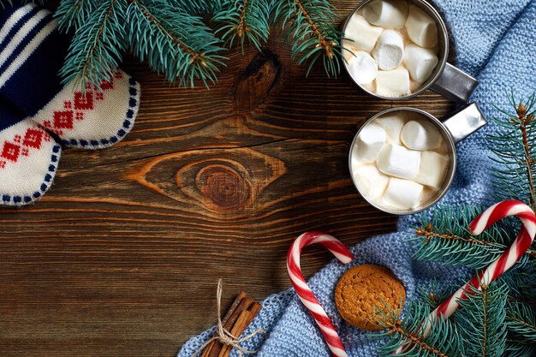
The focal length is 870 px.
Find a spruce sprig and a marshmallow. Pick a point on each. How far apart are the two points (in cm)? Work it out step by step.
Spruce sprig: at (459, 239), depth ~ 64.0 cm
Marshmallow: at (399, 162), depth ~ 66.9 cm
Difference across the image ~ 7.0 cm
Depth difference = 66.9 - 64.0 = 2.9 cm
Distance = sqrt(difference across the image**2 + depth difference**2) = sqrt(7.0**2 + 2.9**2) = 7.6 cm
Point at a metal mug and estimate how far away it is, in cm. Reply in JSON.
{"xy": [449, 137], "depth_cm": 66.6}
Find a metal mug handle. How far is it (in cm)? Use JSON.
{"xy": [455, 84], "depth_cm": 67.3}
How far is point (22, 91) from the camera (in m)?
0.710
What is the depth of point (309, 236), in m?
0.706
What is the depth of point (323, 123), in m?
0.723
